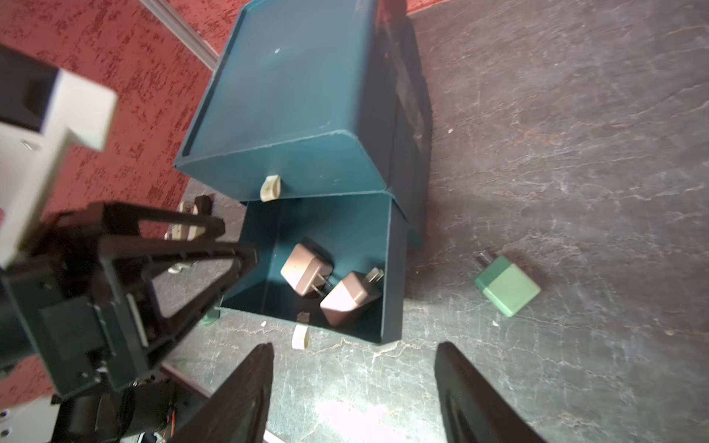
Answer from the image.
Prompt: A pointer held at the pinkish beige plug at pixel [306, 271] should indicate the green plug at pixel [503, 282]. Which way in the image does it aim horizontally, right or left?
Response: right

Prompt: A tool is carried from the green plug at pixel [503, 282] straight over to the pinkish beige plug at pixel [306, 271]. Does it head left or right in the picture?
Response: left

